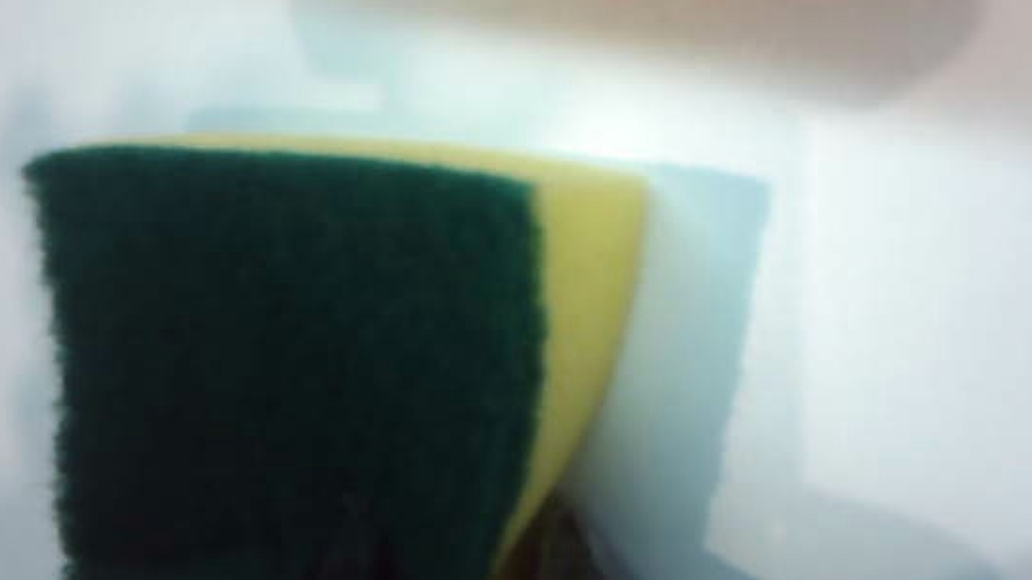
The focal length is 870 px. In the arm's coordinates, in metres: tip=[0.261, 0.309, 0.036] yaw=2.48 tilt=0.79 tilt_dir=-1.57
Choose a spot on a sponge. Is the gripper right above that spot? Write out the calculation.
Sponge: at (295, 366)
Going straight down, the gripper lands at: (471, 512)
Offset right in the image ≈ -0.019 m
Offset up in the image ≈ 0.015 m
Image right, in the arm's axes = (cos(yaw), sin(yaw)) = (cos(2.48), sin(2.48)) = (-0.789, 0.614)
Image up, in the arm's axes = (-sin(yaw), cos(yaw)) = (-0.614, -0.789)
Move = offset right · image right + offset up · image up = -0.019 · (-0.789, 0.614) + 0.015 · (-0.614, -0.789) = (0.006, -0.024) m
New position = tip + move = (0.261, 0.309) + (0.006, -0.024) = (0.267, 0.285) m
Distance to move = √(0.006² + (-0.024)²) = 0.025 m
Lined up (within 0.02 m)? 0.025 ≥ 0.02, so no
